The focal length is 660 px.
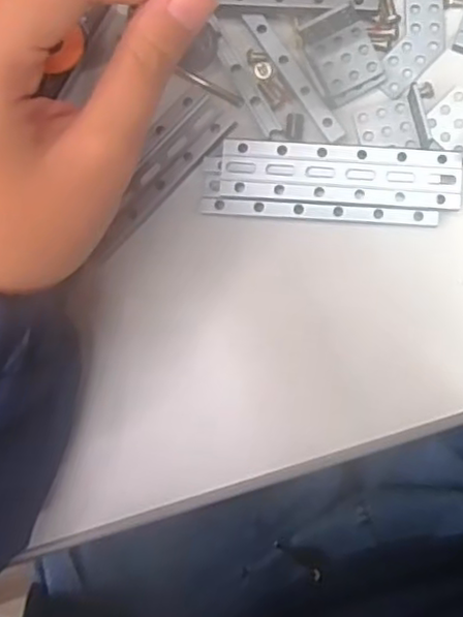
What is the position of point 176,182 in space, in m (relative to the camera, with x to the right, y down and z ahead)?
(-0.022, -0.052, 0.269)

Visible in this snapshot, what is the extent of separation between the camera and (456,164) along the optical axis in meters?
0.245

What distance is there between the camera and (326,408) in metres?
0.269

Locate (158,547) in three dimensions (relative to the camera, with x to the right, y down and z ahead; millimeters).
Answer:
(-41, 142, 455)

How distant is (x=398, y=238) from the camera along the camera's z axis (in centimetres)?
25.7

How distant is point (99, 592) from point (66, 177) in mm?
346

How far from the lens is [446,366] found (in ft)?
0.860

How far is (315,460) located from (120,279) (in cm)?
10.7

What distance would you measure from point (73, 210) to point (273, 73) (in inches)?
4.28

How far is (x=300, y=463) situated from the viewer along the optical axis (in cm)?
27.3

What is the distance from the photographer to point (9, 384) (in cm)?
22.5

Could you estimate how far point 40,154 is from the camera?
188 mm

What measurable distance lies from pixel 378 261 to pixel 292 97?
2.98 inches

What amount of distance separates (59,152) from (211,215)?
0.090 metres

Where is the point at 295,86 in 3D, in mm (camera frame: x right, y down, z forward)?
(26, -91, 256)

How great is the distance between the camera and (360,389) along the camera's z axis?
0.266m

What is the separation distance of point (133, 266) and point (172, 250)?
17 millimetres

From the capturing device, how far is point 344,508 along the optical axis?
41.3cm
